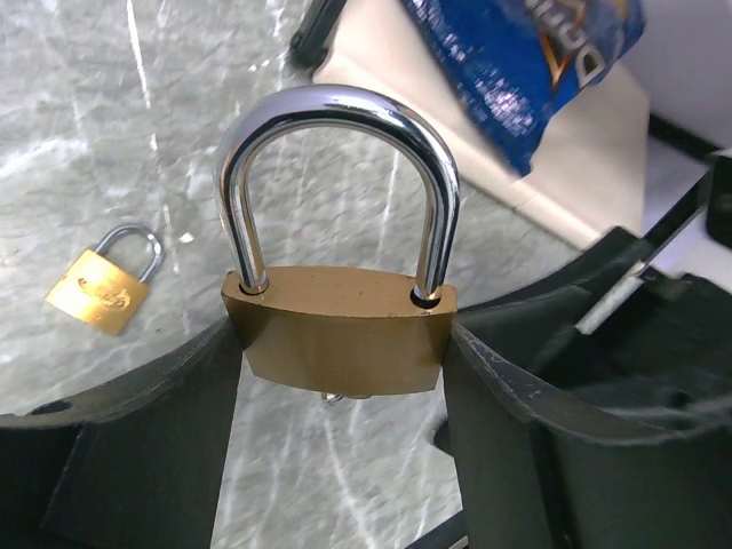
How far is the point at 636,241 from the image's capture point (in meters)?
0.201

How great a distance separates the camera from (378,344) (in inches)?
5.02

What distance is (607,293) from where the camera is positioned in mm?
200

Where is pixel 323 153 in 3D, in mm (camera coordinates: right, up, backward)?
(-29, 88, -319)

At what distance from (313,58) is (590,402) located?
256 millimetres

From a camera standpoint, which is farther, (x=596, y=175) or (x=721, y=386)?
(x=596, y=175)

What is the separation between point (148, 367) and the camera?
0.327 ft

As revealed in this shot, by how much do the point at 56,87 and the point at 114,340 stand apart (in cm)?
13.4

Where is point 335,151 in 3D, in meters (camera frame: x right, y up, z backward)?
(-0.021, 0.091, -0.325)

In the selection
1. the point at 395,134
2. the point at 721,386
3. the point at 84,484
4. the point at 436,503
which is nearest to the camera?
the point at 84,484

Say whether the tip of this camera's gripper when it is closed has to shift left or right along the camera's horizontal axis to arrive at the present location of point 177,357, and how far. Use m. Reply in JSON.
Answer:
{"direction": "left", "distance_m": 0.038}

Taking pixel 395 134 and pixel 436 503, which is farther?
pixel 436 503

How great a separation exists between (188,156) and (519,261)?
12.62 inches

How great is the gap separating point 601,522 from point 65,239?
256 millimetres

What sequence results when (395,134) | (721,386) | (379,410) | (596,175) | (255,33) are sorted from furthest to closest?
(596,175)
(379,410)
(255,33)
(721,386)
(395,134)

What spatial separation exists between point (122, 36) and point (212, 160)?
80mm

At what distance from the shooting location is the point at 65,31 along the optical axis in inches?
9.13

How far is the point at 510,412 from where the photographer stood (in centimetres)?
7.9

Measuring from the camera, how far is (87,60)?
0.776 ft

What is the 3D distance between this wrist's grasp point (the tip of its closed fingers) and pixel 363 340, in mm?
24

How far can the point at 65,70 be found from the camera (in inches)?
9.09

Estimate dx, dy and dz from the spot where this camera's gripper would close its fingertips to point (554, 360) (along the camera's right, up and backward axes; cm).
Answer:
(8.9, -1.9, -4.6)

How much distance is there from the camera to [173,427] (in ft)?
0.292

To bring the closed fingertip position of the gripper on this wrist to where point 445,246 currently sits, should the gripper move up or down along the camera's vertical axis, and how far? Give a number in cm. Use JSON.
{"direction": "up", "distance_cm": 2.5}

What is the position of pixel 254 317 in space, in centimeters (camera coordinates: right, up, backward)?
(-3.1, -1.1, -12.8)

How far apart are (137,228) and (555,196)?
1.208 ft
